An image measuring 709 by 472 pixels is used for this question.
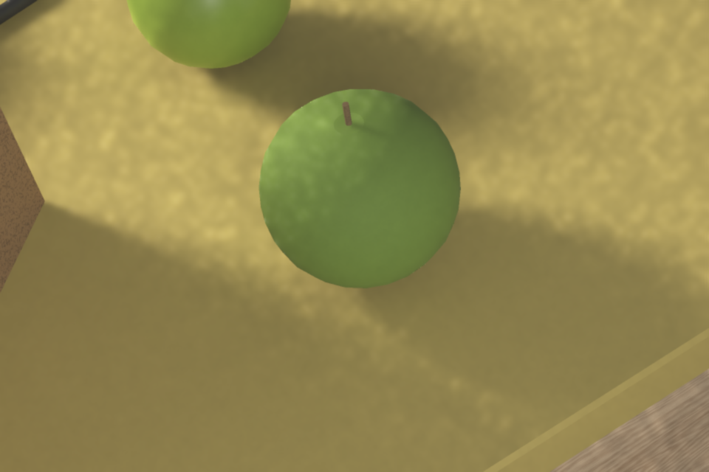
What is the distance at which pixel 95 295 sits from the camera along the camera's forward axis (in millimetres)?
516

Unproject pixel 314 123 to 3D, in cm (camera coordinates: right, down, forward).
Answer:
(-1.5, -4.3, 46.3)

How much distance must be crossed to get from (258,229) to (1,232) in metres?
0.108

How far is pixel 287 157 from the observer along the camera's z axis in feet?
1.513

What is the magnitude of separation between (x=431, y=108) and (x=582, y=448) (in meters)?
0.175

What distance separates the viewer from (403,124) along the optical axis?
46.1cm

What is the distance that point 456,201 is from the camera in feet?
1.561

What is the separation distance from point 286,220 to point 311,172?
0.022 metres

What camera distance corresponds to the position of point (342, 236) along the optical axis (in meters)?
0.453

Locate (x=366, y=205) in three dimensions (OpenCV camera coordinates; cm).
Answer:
(0.4, -1.1, 44.9)

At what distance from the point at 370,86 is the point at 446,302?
0.132 m

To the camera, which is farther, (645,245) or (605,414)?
(645,245)

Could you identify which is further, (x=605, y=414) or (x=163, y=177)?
(x=163, y=177)

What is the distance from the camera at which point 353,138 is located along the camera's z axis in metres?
0.455

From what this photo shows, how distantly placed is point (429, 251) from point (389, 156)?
4.3 centimetres

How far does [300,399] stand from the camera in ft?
1.547

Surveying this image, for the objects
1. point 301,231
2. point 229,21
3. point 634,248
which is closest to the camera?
point 301,231

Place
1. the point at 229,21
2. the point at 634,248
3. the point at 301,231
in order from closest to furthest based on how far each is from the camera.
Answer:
the point at 301,231 → the point at 634,248 → the point at 229,21

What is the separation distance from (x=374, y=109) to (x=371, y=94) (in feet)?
0.039

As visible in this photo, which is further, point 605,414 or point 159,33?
point 159,33

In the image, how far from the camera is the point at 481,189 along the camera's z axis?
52.8 centimetres

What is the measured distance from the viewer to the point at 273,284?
509mm

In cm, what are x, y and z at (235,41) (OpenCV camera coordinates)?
(-5.4, -8.9, 55.9)
